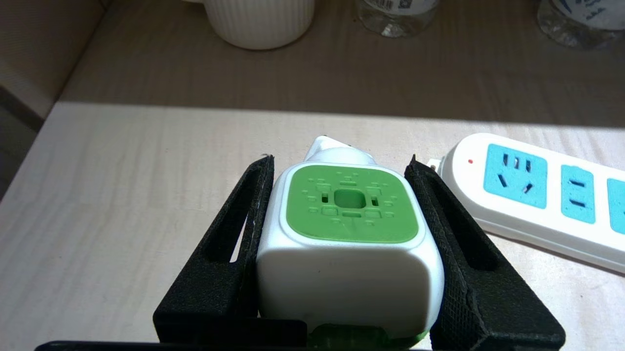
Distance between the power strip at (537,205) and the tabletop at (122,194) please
approx. 24.3 cm
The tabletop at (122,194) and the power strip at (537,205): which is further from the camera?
the tabletop
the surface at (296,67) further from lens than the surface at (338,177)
yes
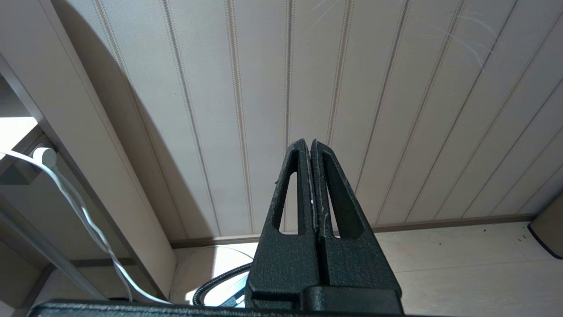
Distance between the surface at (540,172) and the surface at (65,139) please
approx. 154.1 cm
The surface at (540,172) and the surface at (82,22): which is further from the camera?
the surface at (540,172)
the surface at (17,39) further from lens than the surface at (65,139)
no
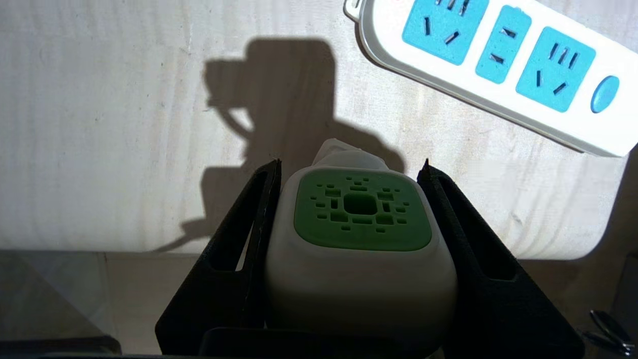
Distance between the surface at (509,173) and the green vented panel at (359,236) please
approx. 17.8 cm
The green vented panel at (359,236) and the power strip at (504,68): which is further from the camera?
the power strip
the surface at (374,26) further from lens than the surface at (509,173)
no
